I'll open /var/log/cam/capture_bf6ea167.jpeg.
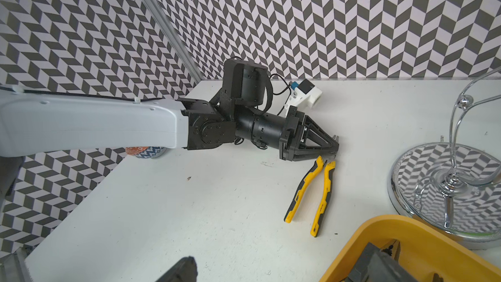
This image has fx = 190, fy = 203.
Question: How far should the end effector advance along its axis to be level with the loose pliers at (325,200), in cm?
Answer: 17 cm

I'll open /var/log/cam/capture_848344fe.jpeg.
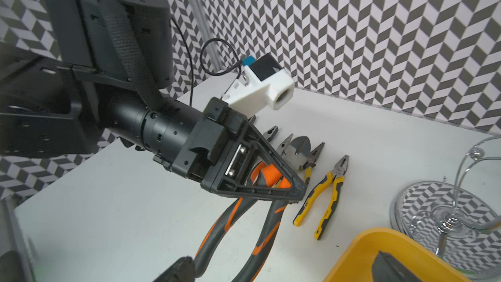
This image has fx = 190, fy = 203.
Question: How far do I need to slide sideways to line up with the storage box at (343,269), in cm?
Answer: 9 cm to the right

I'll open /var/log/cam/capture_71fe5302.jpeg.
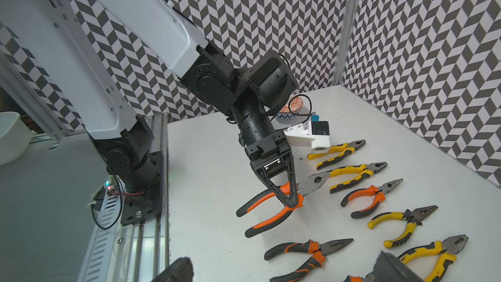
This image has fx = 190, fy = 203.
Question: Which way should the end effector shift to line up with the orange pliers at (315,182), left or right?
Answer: right

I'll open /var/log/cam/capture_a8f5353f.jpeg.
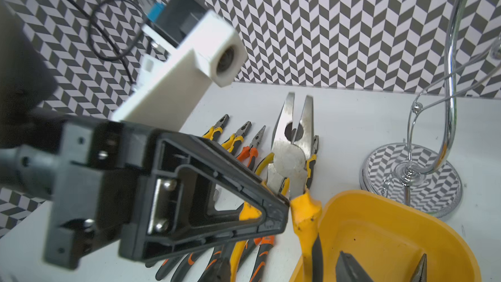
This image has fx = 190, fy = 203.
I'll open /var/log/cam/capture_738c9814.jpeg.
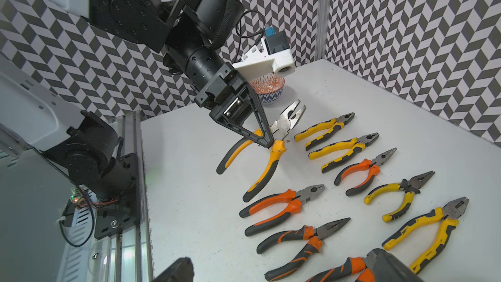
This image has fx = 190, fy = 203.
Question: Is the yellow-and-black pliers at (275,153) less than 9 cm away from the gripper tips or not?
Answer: no

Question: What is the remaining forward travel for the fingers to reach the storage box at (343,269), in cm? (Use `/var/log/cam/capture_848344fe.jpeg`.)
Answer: 9 cm

